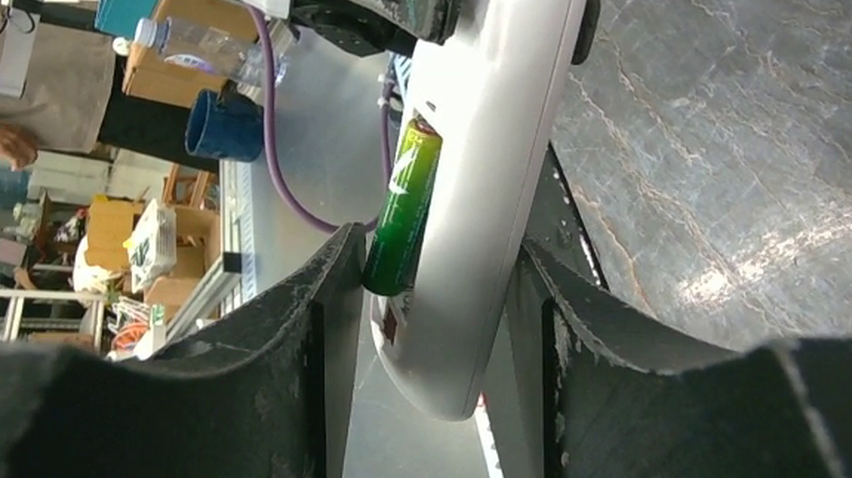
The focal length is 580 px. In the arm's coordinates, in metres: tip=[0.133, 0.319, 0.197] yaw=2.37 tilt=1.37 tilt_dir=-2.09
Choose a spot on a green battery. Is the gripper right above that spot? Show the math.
Green battery: pixel (399, 237)
Spot straight below the gripper: (754, 290)
Error right in the image ≈ 0.010 m (as if seen from straight overhead; perspective puts the point's pixel left of the landing spot)
Error up in the image ≈ -0.006 m (as if seen from straight overhead; perspective puts the point's pixel above the landing spot)
Image right, in the arm's axes = (cos(yaw), sin(yaw)) = (cos(2.37), sin(2.37)) = (-0.717, 0.697)
Image up, in the arm's axes = (-sin(yaw), cos(yaw)) = (-0.697, -0.717)
Move = error right * image right + error up * image up = 0.010 * (-0.717, 0.697) + (-0.006) * (-0.697, -0.717) = (-0.003, 0.011) m
New position = tip + move = (0.133, 0.319) + (-0.003, 0.011) = (0.130, 0.330) m
Distance to move = sqrt((-0.003)^2 + 0.011^2) = 0.011 m
Lined up (within 0.02 m)? 0.011 < 0.02, so yes
